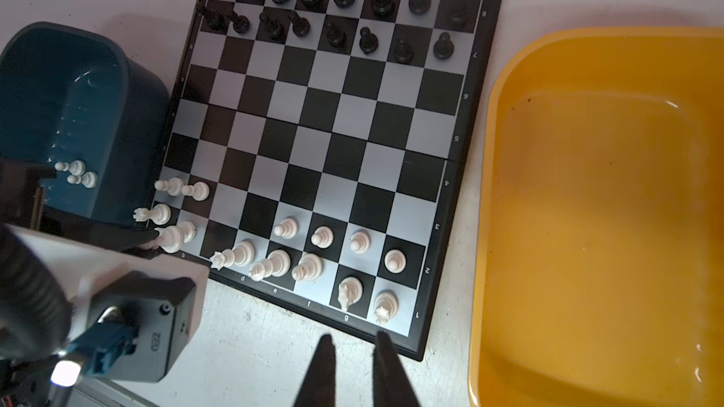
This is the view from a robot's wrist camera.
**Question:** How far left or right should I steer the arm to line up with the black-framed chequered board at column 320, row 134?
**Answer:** Left 0.9 inches.

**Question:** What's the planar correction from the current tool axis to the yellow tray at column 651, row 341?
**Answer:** Right 8.1 inches, then down 4.4 inches.

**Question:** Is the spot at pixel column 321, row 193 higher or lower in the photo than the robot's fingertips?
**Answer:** Higher.

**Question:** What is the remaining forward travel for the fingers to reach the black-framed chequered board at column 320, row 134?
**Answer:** 7.9 inches.

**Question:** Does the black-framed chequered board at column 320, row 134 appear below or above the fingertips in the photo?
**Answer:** Above.

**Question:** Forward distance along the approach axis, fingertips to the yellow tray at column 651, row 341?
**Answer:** 3.3 inches.

